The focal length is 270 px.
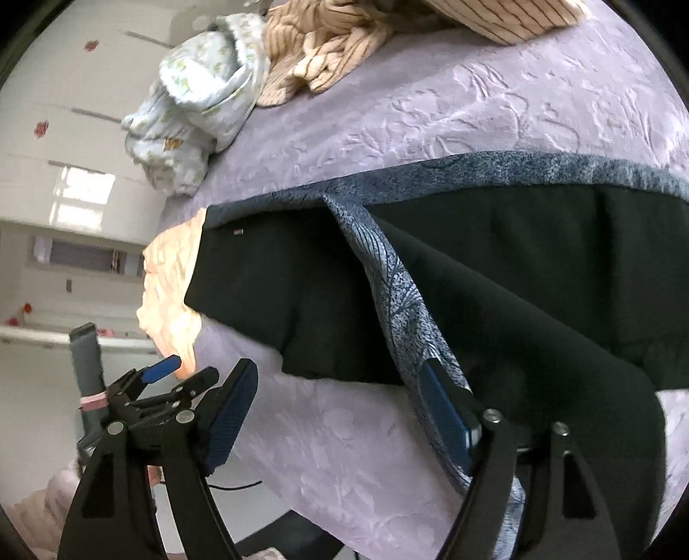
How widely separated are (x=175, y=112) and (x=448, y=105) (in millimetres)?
542

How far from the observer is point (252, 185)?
0.38 metres

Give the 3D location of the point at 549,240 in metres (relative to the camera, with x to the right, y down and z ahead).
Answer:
(0.149, -0.037, 0.142)

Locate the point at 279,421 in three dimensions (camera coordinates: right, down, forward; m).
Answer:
(-0.070, 0.148, 0.277)

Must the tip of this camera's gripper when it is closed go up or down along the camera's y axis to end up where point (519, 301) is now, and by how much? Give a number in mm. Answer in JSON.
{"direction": "up", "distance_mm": 30}

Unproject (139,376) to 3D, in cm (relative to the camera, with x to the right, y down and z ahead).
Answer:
(-26.6, 11.1, 26.5)

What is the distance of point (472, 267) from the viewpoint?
0.585ft

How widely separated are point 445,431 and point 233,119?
56.0 cm

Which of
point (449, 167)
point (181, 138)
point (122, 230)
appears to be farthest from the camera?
point (122, 230)

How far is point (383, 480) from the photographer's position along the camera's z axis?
0.621 ft

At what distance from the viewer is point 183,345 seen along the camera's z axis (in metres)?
0.44

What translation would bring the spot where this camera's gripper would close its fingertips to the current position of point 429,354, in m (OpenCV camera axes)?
(0.052, 0.000, 0.019)

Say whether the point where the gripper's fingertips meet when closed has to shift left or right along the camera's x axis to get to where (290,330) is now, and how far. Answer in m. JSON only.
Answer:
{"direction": "left", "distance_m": 0.053}

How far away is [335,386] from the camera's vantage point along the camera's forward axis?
23.9cm

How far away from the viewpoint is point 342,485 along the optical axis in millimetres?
211

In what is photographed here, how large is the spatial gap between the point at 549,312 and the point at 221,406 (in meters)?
0.19

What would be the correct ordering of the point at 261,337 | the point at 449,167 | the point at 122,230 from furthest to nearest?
1. the point at 122,230
2. the point at 261,337
3. the point at 449,167

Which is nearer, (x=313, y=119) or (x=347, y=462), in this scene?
(x=347, y=462)

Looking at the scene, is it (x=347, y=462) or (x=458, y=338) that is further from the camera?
(x=347, y=462)

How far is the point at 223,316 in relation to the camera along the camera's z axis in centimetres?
35.9

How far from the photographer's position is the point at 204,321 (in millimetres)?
422

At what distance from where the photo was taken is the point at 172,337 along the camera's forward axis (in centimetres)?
48.2

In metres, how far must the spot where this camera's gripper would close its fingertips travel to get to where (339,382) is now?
0.12

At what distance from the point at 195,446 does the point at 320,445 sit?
0.21m

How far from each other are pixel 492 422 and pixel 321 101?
41.4cm

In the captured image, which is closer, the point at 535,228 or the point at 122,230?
the point at 535,228

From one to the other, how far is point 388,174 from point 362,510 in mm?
323
